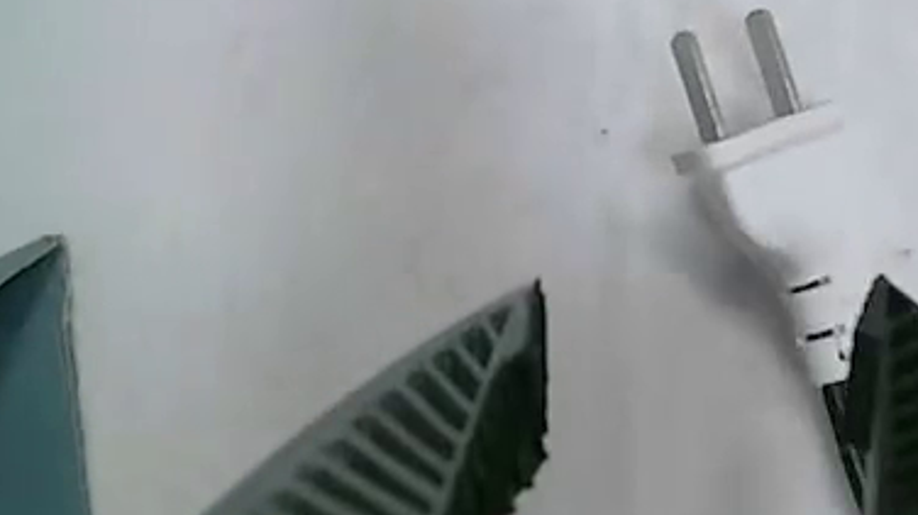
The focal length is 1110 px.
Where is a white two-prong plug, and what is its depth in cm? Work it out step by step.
Position in the image: (770, 179)
Edge pixels: (720, 232), (837, 157)
Size in pixels = sqrt((837 - 720)**2 + (232 - 157)**2) = 139 px
True size ~ 1.8 cm
Distance = focal length * true size / size in pixels = 1110 * 1.8 / 139 = 14.4 cm
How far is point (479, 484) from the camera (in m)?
0.102
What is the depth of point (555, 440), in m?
0.159
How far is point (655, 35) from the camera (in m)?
0.162
